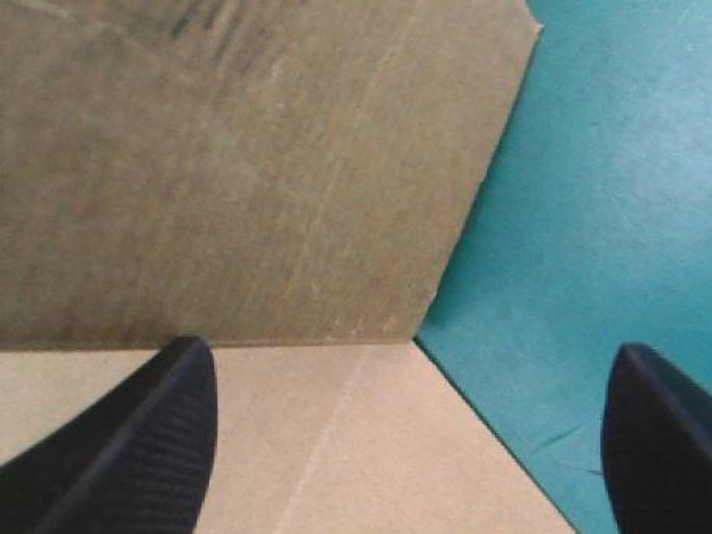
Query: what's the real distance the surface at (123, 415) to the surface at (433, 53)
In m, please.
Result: 0.109 metres
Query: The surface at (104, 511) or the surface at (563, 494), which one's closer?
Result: the surface at (104, 511)
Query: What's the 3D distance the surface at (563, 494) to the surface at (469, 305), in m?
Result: 0.060 metres
